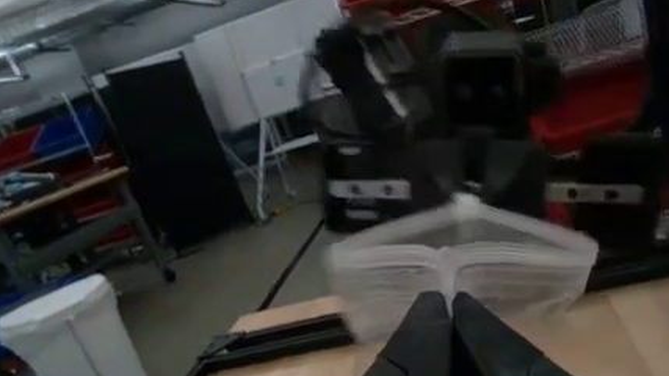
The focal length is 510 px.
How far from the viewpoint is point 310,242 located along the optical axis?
375.2cm

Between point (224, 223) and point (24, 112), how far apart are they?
2.055 meters

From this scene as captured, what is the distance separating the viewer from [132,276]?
452.7 centimetres

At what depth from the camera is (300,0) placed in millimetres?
4691

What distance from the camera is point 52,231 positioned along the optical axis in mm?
3778

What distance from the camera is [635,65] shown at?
1.837m

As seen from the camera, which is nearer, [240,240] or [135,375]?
[135,375]

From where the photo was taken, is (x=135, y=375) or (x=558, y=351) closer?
(x=558, y=351)

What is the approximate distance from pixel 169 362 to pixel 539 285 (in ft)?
9.231

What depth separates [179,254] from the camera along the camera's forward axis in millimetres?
4672

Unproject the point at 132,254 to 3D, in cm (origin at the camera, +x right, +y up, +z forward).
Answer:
(-169.7, -57.8, 453.3)

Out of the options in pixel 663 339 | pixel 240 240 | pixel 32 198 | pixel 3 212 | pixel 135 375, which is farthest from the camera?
pixel 240 240

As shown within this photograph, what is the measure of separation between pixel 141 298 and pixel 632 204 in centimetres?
400.5

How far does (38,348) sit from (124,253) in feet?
6.763

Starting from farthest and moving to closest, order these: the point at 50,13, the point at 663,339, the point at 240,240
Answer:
the point at 50,13 > the point at 240,240 > the point at 663,339

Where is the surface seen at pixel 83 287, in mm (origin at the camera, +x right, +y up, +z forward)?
(-1107, -450, 2390)

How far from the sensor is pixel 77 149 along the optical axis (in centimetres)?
461.2

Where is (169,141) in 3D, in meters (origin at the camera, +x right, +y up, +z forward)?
(-1.390, 0.384, 4.621)

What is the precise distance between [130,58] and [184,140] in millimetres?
1435

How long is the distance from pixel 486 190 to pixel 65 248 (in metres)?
3.751

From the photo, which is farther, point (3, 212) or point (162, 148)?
point (162, 148)

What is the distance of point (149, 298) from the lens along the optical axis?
3.798 metres

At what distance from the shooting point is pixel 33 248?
365.0 cm
